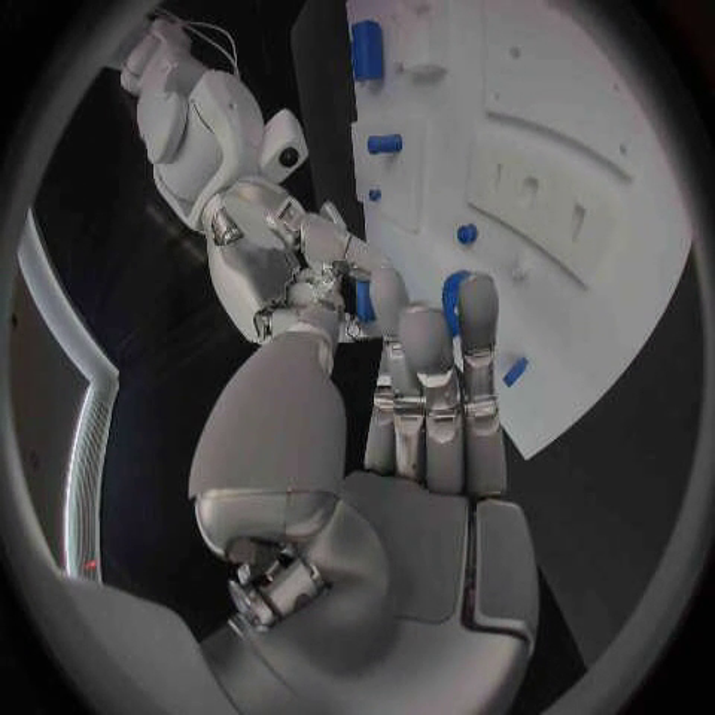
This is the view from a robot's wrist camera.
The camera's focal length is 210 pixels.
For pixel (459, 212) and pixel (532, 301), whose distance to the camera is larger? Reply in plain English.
In terms of distance to the camera, between pixel (459, 212) and pixel (532, 301) the larger belongs to pixel (459, 212).
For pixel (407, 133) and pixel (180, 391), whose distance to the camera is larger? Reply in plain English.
In terms of distance to the camera, between pixel (407, 133) and pixel (180, 391) the larger belongs to pixel (180, 391).
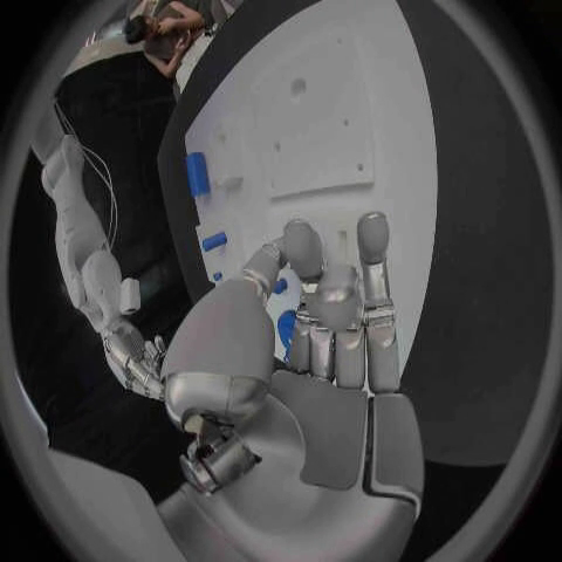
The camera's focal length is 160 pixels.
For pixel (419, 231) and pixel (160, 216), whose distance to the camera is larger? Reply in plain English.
In terms of distance to the camera, between pixel (419, 231) and pixel (160, 216) the larger belongs to pixel (160, 216).
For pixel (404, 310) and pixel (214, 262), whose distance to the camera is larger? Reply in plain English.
In terms of distance to the camera, between pixel (404, 310) and pixel (214, 262) the larger belongs to pixel (214, 262).
